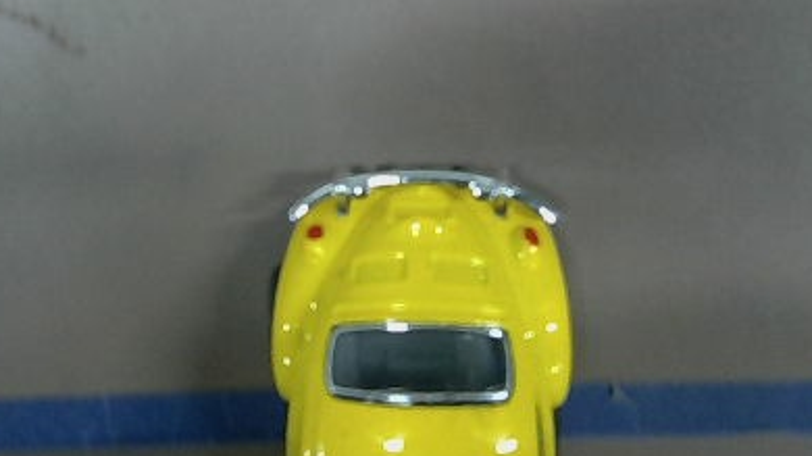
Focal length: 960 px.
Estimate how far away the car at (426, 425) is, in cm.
14.1
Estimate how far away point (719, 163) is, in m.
0.151
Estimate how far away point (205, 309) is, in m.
0.161
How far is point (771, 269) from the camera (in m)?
0.154
